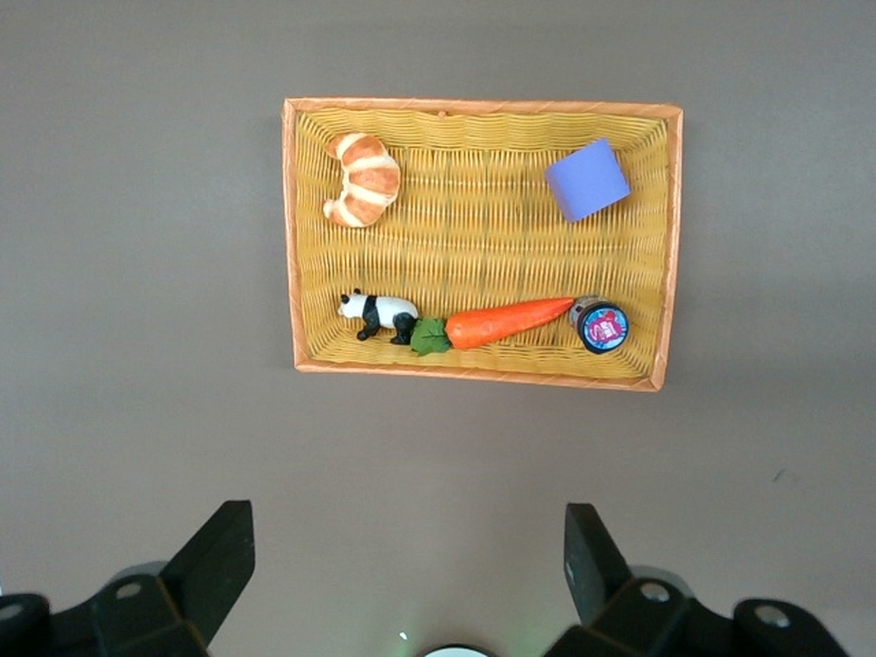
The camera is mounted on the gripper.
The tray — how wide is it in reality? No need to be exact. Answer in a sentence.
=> It's about 28 cm across.
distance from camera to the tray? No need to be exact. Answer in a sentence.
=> The depth is 57 cm.
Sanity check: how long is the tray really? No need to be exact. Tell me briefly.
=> Around 40 cm long.
